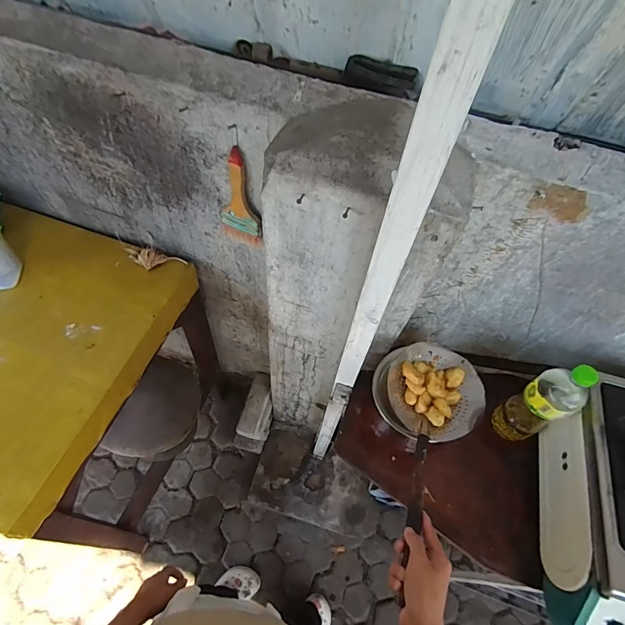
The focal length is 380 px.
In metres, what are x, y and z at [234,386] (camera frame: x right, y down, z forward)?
(-0.299, 0.288, 1.410)

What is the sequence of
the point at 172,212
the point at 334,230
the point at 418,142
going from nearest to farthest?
the point at 418,142 < the point at 334,230 < the point at 172,212

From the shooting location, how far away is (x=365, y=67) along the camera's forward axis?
21.94 inches

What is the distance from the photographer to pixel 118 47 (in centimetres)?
58.4

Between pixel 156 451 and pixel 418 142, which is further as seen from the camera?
pixel 156 451

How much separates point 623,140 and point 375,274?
40.4 cm

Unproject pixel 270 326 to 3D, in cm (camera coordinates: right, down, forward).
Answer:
(-9.4, 3.4, 82.9)

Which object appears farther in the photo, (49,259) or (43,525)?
(49,259)

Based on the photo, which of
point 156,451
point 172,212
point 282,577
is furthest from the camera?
point 282,577

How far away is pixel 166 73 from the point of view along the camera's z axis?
0.577 meters

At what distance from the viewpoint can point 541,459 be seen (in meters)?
0.686

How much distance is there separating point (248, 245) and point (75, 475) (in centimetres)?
54.8

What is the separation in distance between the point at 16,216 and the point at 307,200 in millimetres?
856

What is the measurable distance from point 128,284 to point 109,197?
189 millimetres

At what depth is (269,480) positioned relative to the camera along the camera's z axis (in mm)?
1271

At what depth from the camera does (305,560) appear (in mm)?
1183

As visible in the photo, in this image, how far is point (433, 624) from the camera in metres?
0.367

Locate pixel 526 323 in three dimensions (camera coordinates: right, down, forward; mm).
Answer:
(406, 25, 727)

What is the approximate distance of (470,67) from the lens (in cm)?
28.2

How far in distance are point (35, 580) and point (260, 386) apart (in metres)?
0.893

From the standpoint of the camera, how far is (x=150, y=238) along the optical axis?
904 mm

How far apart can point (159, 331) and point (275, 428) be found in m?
0.691

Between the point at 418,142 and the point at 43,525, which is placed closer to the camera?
the point at 418,142
